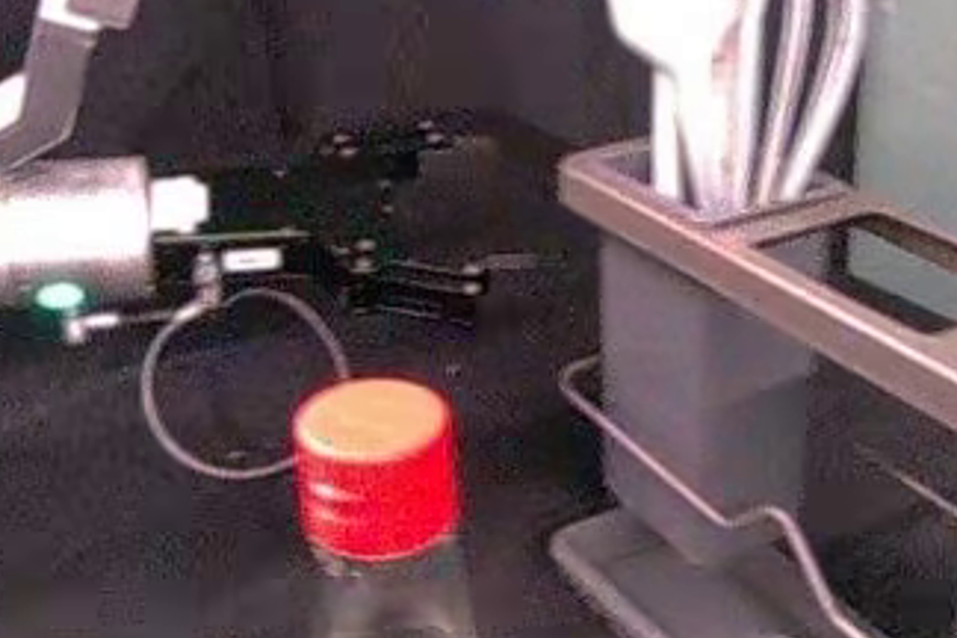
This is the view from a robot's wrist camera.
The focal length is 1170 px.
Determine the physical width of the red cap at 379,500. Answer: Around 28 millimeters.
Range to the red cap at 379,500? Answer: Around 209 millimeters.
